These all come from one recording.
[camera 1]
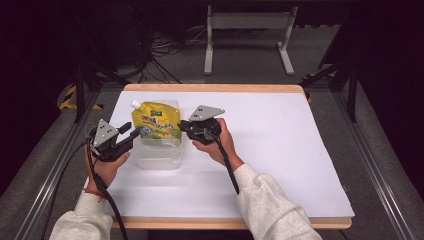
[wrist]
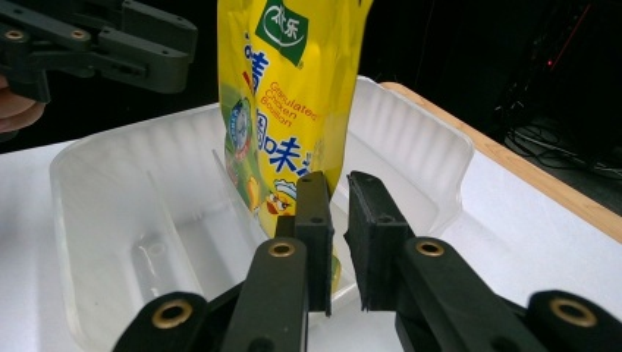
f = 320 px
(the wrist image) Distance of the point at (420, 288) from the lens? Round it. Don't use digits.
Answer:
Six centimetres.
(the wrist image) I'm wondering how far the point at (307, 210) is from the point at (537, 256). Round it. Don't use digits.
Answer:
Twenty-seven centimetres.
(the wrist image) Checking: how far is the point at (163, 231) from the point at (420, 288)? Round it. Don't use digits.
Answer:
Twenty-three centimetres.
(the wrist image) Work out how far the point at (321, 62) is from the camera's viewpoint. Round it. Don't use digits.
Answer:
Ten centimetres.
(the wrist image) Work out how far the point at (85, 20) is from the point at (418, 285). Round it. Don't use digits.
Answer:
Twenty-two centimetres.
